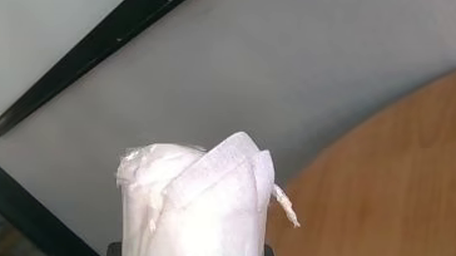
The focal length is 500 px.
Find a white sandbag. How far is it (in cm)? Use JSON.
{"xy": [194, 203], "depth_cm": 13.0}
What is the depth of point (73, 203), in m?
1.976
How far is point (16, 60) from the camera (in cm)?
124.4
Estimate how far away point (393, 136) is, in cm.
53.3
